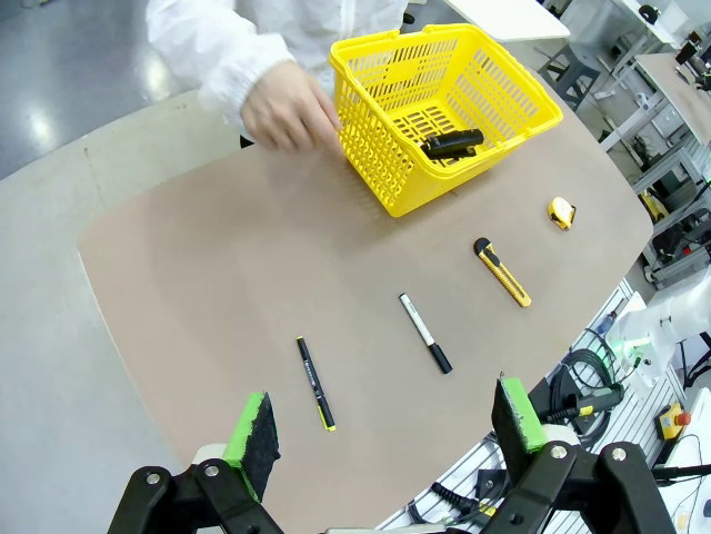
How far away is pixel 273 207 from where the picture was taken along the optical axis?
1.991 ft

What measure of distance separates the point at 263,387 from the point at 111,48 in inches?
86.85

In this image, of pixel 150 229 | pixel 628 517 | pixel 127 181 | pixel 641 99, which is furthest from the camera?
pixel 641 99

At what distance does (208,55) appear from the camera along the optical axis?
41.9cm

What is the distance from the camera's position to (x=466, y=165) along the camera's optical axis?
1.593ft

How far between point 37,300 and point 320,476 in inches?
52.66

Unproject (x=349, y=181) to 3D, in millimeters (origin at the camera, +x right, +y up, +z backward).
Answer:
(-7, 149, -659)

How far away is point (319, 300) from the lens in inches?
22.47

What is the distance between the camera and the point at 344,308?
1.892ft

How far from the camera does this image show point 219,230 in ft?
1.871

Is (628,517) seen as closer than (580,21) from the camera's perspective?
Yes

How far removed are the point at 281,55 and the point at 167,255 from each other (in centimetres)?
31.6

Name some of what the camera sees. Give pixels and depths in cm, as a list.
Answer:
- pen [314,383]: 52.1 cm
- basket [383,167]: 56.8 cm

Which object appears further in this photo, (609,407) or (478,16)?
(478,16)

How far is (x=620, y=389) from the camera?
2.520ft

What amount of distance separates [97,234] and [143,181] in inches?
43.38

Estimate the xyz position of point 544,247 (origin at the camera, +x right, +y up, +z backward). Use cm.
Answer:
(37.3, 4.7, -72.5)

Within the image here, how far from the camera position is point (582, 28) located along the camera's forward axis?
2942 mm
